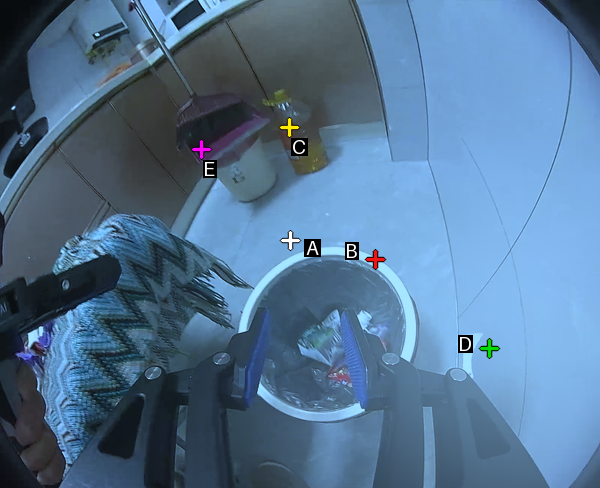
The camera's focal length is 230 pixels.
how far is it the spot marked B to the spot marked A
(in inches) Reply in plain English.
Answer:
As the crow flies, the spot marked B to the spot marked A is 17.9 in.
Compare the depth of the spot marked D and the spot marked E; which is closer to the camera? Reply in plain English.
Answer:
Measured from the camera, the closer of the spot marked D and the spot marked E is the spot marked D.
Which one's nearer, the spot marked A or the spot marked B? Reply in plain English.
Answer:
Between the spot marked B and the spot marked A, the nearer to the camera turns out to be the spot marked B.
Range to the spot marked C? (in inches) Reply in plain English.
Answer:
The distance between the lens and the spot marked C is 28.7 in.
